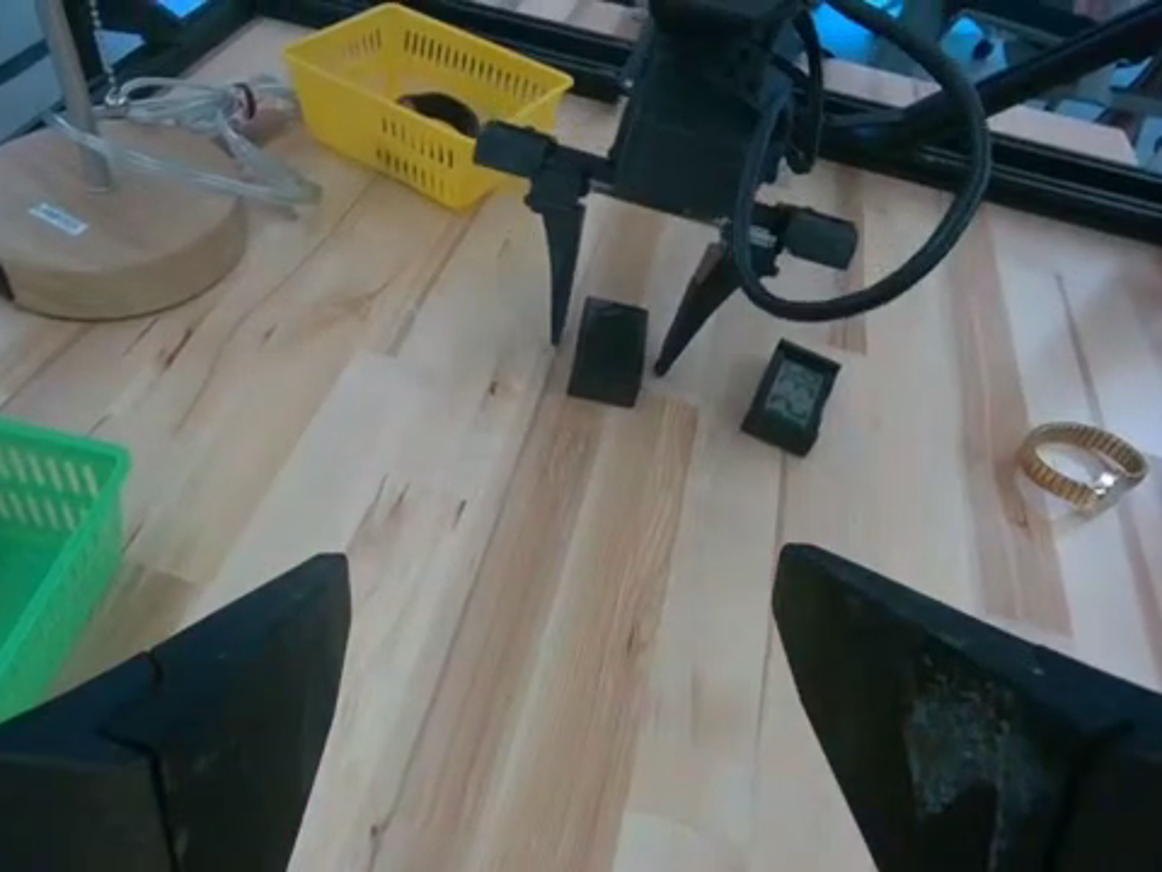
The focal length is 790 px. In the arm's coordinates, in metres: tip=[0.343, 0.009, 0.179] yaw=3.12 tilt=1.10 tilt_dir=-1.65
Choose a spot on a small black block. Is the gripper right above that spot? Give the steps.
Small black block: pixel (611, 337)
Spot straight below the gripper: below the image
Offset right in the image ≈ 0.065 m
Offset up in the image ≈ 0.257 m
Image right, in the arm's axes = (cos(yaw), sin(yaw)) = (cos(3.12), sin(3.12)) = (-1.000, 0.022)
Image up, in the arm's axes = (-sin(yaw), cos(yaw)) = (-0.022, -1.000)
Move = offset right × image right + offset up × image up = 0.065 × (-1.000, 0.022) + 0.257 × (-0.022, -1.000) = (-0.071, -0.256) m
Target = tip + move = (0.343, 0.009) + (-0.071, -0.256) = (0.272, -0.247) m
Length of the move = √((-0.071)² + (-0.256)²) = 0.266 m
Lined up (within 0.02 m)? 0.266 ≥ 0.02, so no
